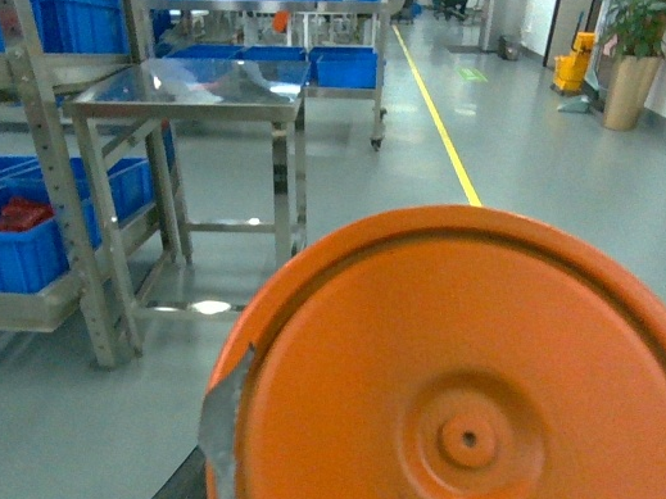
Q1. Estimate the camera's range to point (223,359). Answer in millimeters. Digits only.
A1. 80

Q2. Give me the range from the camera to the orange cap seen at (470,402). Answer in millimeters. Digits only.
A2. 81

Q3. How far does the camera sit from point (516,402) in millimeters? Digits only.
A3. 79

Q4. Work out how far point (322,250) is from the camera's viewpoint. Answer in millimeters. Digits only.
A4. 77

Q5. What's the depth to point (157,208) in millimeters? Digits only.
A5. 1969

Q6. Can you tell how much farther the camera is from point (143,198) than from point (16,23) in millimeters? Digits only.
A6. 940

Q7. Distance of point (256,389) from the lens in millimeters? Digits only.
A7. 80

